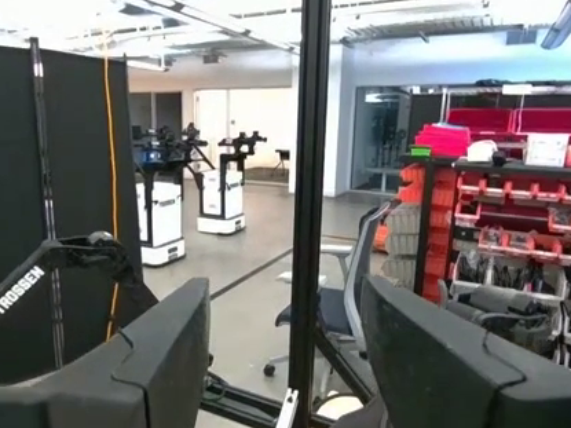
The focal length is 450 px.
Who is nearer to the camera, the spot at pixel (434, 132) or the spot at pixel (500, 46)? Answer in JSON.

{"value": "spot at pixel (434, 132)"}

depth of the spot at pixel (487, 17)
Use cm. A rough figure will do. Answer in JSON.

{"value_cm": 465}

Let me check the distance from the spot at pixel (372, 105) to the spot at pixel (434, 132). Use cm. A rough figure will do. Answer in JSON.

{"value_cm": 277}

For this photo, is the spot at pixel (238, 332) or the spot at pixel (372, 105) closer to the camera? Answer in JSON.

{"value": "spot at pixel (238, 332)"}

